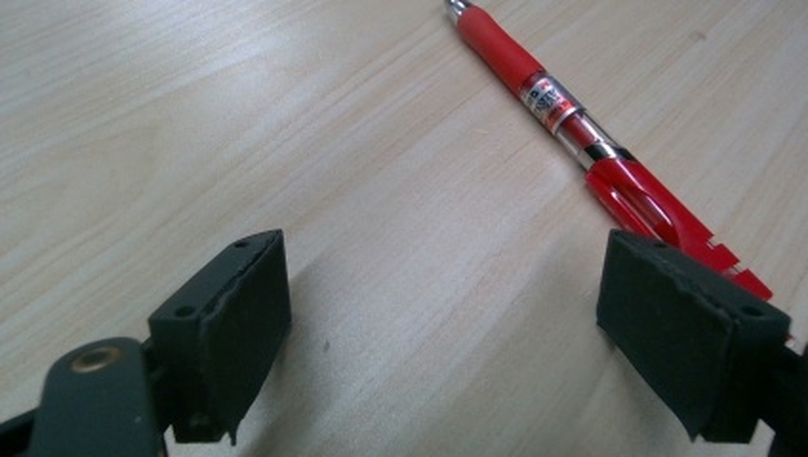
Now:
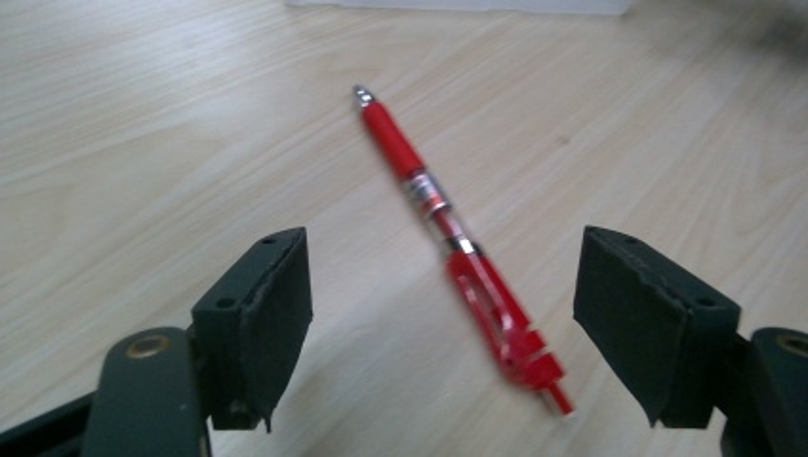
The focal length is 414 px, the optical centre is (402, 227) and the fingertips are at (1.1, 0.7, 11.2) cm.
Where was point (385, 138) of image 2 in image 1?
[490, 46]
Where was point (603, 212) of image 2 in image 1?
[766, 111]
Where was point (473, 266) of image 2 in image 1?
[624, 173]
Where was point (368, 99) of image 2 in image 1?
[462, 7]
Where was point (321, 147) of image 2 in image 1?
[415, 65]
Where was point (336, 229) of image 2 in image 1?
[445, 152]
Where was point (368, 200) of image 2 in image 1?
[480, 117]
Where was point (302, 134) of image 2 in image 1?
[391, 53]
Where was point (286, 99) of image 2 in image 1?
[368, 19]
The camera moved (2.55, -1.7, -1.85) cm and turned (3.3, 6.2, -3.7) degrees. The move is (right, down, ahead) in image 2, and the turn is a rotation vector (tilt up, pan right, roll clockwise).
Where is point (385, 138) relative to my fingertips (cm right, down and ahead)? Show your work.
In image 1: (490, 46)
Lens distortion: small
Without the rotation = (490, 46) rotated by (-3.3, -6.2, 3.7) degrees = (453, 81)
Parallax in x = 453 - 385 = 68 px
Pixels from centre = 453 - 402 = 51 px
Depth = (focal length * move right - pixels from centre * move ahead) / parallax = (414 * 2.55 - 51 * (-1.85)) / 68 = (1055.7 - (-94.35)) / 68 = 1150.05 / 68 = 16.9 cm
Right of the camera = (x - centre x) * depth / focal length = (385 - 402) * 16.9 / 414 = -0.7 cm
Down from the camera = (y - centre y) * depth / focal length = (138 - 227) * 16.9 / 414 = -3.6 cm
Offset = (right, down, depth) - fingertips = (-0.7, -3.6, 16.9) - (1.1, 0.7, 11.2) = (-1.8, -4.3, 5.7) cm
Would closing now pinch that exact spot? no
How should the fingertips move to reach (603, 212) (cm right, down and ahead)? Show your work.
In image 1: (766, 111)
Lens distortion: small
Without the rotation = (766, 111) rotated by (-3.3, -6.2, 3.7) degrees = (695, 165)
Parallax in x = 695 - 603 = 92 px
Pixels from centre = 695 - 402 = 293 px
Depth = (focal length * move right - pixels from centre * move ahead) / parallax = (414 * 2.55 - 293 * (-1.85)) / 92 = (1055.7 - (-542.05)) / 92 = 1597.75 / 92 = 17.4 cm
Right of the camera = (x - centre x) * depth / focal length = (603 - 402) * 17.4 / 414 = 8.4 cm
Down from the camera = (y - centre y) * depth / focal length = (212 - 227) * 17.4 / 414 = -0.6 cm
Offset = (right, down, depth) - fingertips = (8.4, -0.6, 17.4) - (1.1, 0.7, 11.2) = (7.3, -1.3, 6.2) cm
Would closing now pinch that exact spot? no
